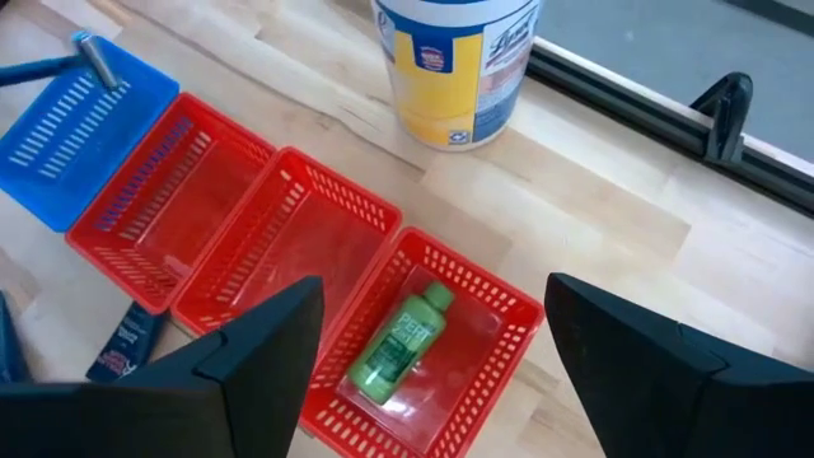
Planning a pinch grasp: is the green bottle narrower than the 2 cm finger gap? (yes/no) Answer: no
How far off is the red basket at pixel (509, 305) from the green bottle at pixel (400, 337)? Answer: 8.4 cm
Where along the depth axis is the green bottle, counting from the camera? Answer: 30.6 cm
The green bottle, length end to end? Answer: 9.7 cm
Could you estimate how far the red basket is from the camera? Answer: 30.3 cm
